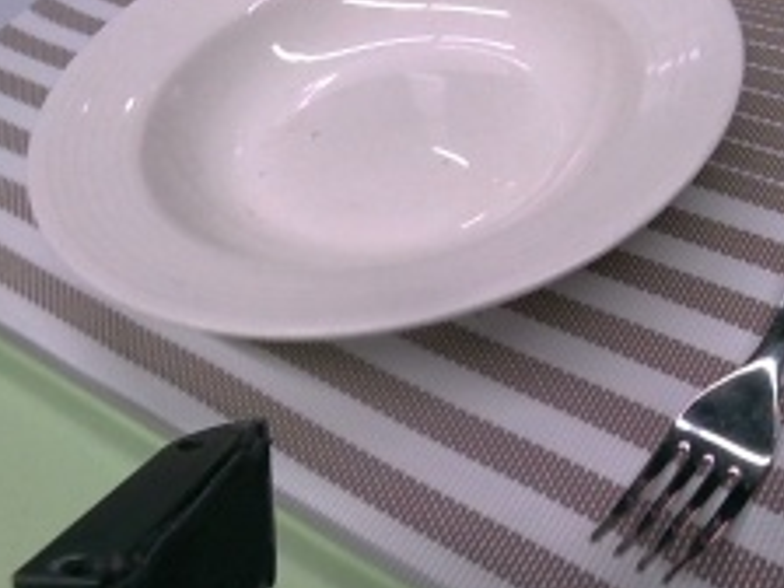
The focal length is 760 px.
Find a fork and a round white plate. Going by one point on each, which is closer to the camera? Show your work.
Fork: pixel (673, 512), depth ≈ 17.4 cm
Round white plate: pixel (341, 155), depth ≈ 24.9 cm
Comparison: 17.4 < 24.9
Closer to the camera: fork
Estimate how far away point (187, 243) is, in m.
0.207
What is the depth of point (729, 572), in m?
0.165
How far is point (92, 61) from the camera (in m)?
0.248
